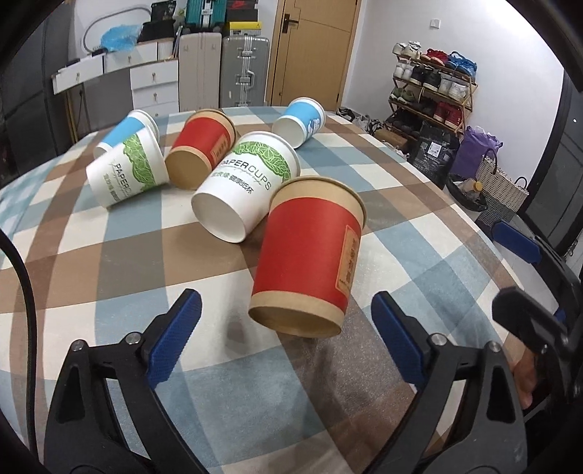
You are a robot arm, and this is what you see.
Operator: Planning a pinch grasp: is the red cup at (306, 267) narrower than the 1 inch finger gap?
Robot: nope
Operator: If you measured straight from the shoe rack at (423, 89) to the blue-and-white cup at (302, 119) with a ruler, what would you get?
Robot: Somewhere around 70.9 inches.
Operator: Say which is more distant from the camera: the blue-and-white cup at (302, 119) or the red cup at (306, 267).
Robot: Looks like the blue-and-white cup.
